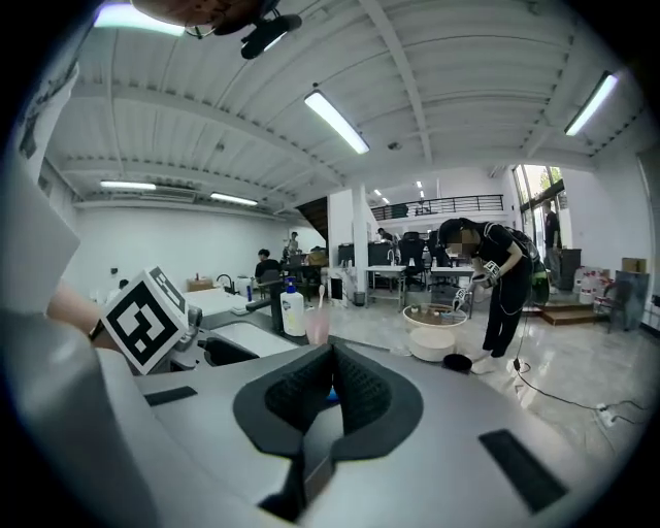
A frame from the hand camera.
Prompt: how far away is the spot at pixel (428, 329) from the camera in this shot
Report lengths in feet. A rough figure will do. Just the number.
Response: 5

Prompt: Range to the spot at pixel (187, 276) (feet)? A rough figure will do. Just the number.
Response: 11

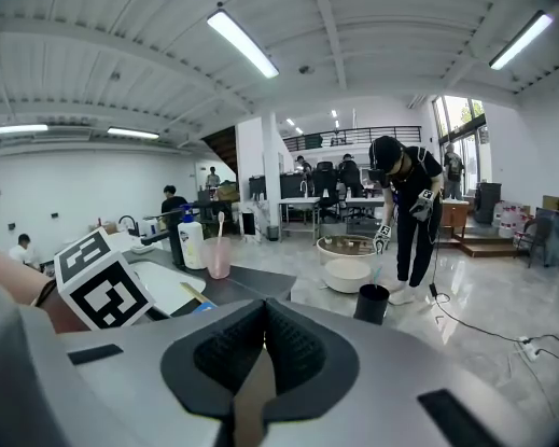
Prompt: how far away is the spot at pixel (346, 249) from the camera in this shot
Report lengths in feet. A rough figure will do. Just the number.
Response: 6

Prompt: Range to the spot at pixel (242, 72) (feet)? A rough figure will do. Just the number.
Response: 7

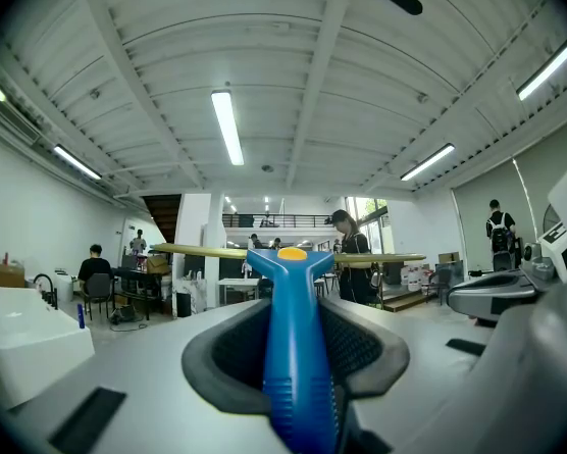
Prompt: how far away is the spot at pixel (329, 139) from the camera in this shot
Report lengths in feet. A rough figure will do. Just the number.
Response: 7

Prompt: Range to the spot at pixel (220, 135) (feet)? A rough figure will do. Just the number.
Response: 7

